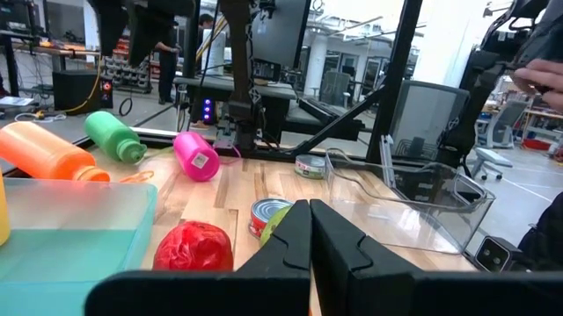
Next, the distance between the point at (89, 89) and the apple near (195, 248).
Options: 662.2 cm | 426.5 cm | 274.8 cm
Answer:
426.5 cm
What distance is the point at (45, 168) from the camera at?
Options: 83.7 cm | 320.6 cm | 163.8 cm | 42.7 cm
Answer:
42.7 cm
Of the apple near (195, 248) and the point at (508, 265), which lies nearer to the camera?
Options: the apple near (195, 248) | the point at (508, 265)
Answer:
the apple near (195, 248)
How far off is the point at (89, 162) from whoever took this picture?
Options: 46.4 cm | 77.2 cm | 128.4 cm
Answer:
46.4 cm
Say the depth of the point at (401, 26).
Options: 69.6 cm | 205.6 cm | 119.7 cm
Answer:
69.6 cm
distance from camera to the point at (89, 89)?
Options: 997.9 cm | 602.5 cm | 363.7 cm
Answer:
363.7 cm
